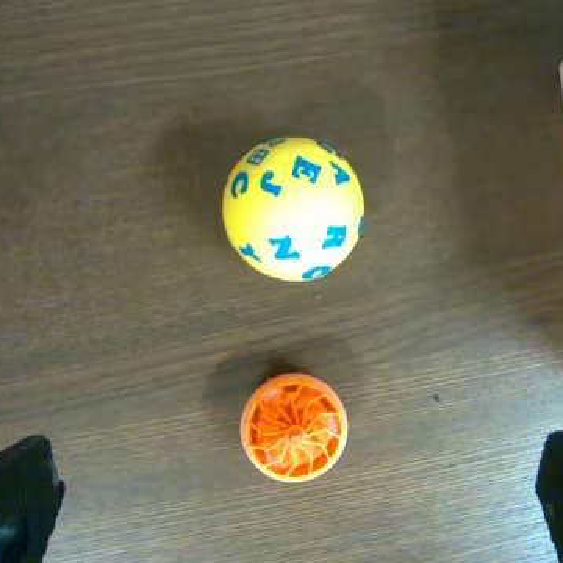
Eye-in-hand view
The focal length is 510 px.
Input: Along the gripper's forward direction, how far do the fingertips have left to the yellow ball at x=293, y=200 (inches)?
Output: 5.2
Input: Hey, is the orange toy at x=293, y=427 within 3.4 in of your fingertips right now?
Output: nope
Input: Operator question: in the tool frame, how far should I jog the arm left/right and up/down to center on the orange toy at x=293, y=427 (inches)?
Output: 0.2 to the left, 3.7 down
